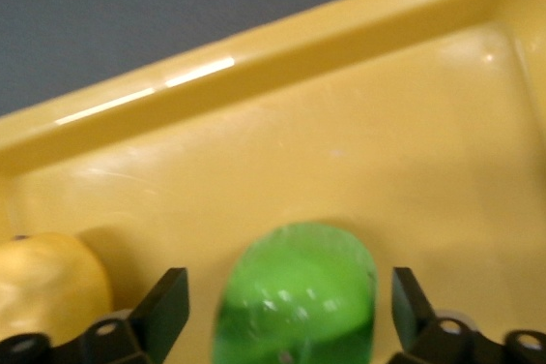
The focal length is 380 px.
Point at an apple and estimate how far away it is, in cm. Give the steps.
Position in the image: (295, 299)
Opposite edges: (220, 302), (376, 302)
Span in the image = 376 - 220 = 156 px
Real span ≈ 6.0 cm
Distance = focal length · real span / span in the image = 380 · 6.0 / 156 = 14.6 cm
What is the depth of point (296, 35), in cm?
17.4
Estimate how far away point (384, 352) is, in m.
0.191
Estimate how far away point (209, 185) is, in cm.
19.6
